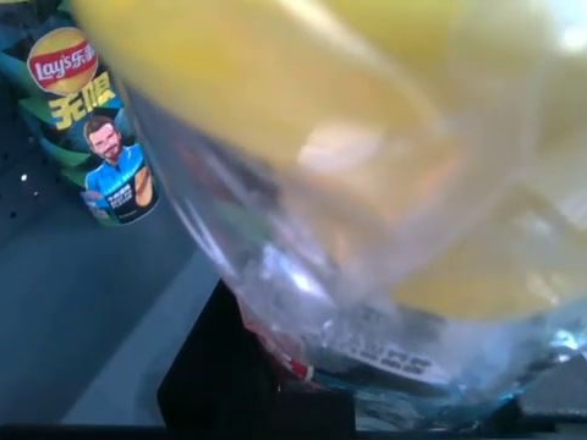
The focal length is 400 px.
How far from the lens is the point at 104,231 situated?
14.71 inches

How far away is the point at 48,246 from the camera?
0.363 meters

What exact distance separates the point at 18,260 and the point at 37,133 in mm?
118

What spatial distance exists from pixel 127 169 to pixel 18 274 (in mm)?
120

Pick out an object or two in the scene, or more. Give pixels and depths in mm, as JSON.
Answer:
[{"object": "grey shelf", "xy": [49, 330], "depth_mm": 314}]

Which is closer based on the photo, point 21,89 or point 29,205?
point 21,89

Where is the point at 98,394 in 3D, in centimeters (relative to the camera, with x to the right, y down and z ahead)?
(-13.2, 11.8, 28.4)

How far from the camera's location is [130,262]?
35.3cm

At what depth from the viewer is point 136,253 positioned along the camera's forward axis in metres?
0.359

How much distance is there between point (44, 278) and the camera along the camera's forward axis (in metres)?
0.343

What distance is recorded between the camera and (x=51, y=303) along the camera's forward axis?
0.328 metres

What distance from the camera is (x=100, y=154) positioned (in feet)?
1.067

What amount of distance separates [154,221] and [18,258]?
109mm

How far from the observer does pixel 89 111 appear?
0.302m

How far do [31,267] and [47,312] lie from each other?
0.163ft

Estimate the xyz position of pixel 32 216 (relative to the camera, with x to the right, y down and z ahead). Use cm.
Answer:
(-23.4, -0.2, 38.5)
